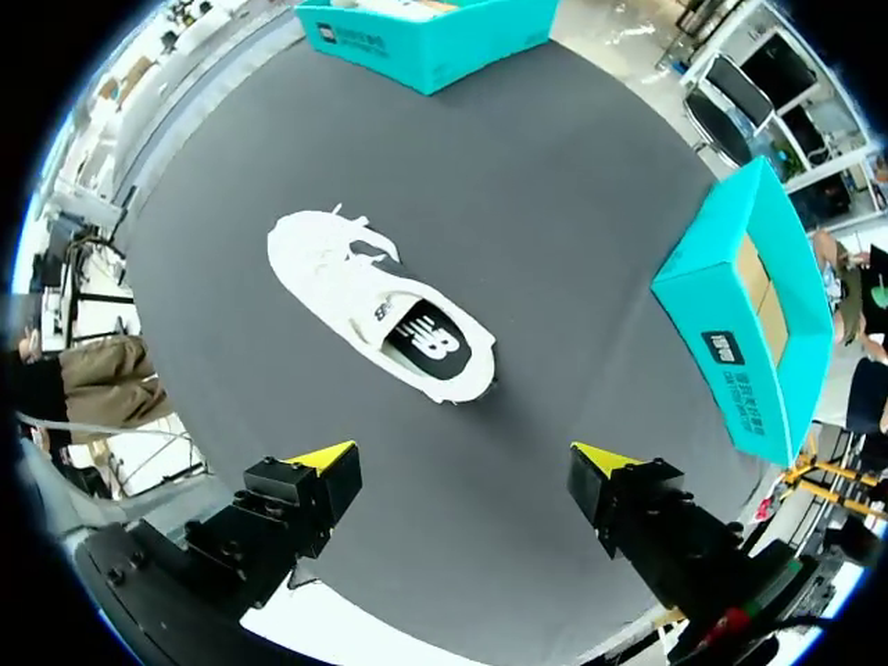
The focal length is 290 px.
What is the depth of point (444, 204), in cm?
31.1
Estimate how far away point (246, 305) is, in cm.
30.7
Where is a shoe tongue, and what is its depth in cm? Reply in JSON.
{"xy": [383, 312], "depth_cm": 22.3}
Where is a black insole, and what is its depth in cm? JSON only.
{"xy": [426, 336], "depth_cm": 27.7}
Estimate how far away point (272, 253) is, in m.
0.253
